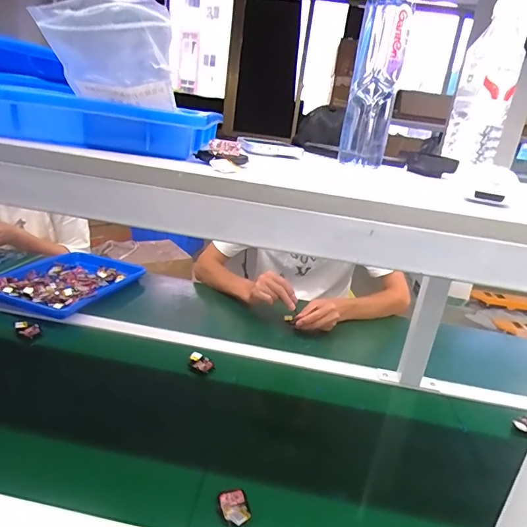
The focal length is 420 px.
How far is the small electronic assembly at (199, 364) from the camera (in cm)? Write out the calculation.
Endpoints: (188, 357), (211, 371)
Physical size ~ 5.2 cm
Apparent size = sqrt((211 - 188)**2 + (371 - 357)**2) = 27 px
Distance from the camera = focal length * physical size / apparent size = 420 * 5.2 / 27 = 80.9 cm
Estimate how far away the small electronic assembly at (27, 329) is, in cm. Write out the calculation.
Endpoints: (14, 327), (41, 333)
Physical size ~ 5.7 cm
Apparent size = sqrt((41 - 14)**2 + (333 - 327)**2) = 28 px
Distance from the camera = focal length * physical size / apparent size = 420 * 5.7 / 28 = 85.5 cm
